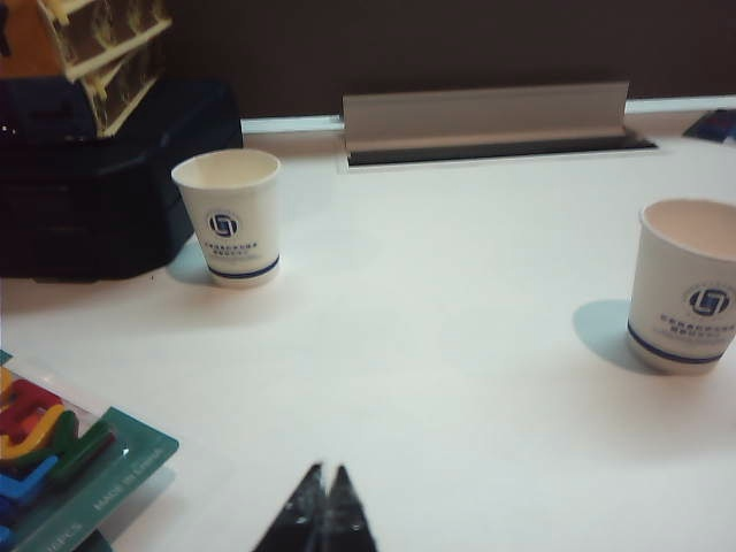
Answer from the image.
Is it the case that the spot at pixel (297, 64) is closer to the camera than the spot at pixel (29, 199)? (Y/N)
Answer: N
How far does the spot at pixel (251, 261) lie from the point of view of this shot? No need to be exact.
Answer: 38 cm
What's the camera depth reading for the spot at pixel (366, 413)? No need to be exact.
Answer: 29 cm
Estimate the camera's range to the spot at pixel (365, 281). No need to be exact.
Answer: 40 cm
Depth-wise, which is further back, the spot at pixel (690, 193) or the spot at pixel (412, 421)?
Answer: The spot at pixel (690, 193)
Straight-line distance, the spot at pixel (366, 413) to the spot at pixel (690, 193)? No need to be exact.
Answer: 42 cm
